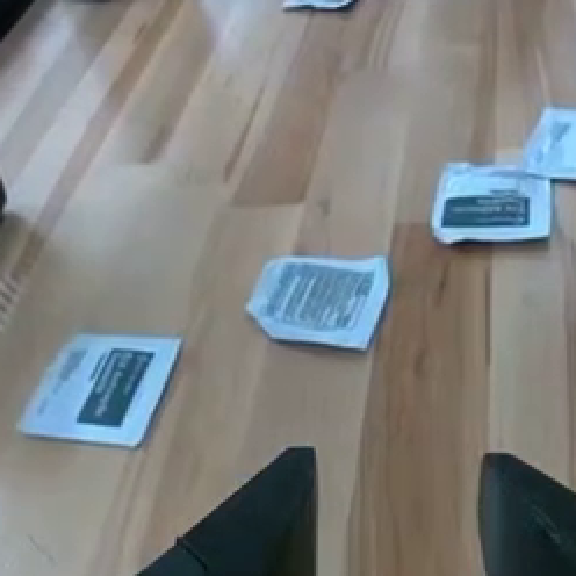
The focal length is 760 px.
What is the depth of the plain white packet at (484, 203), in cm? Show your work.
Actual size ≈ 5.1 cm
Edges: (435, 203), (551, 203)
Size in the image = 551 - 435 = 116 px
Distance from the camera = focal length × actual size / size in the image = 760 × 5.1 / 116 = 33.4 cm
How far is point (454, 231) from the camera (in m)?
0.331
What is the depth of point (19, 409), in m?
0.316
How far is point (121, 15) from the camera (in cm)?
56.2
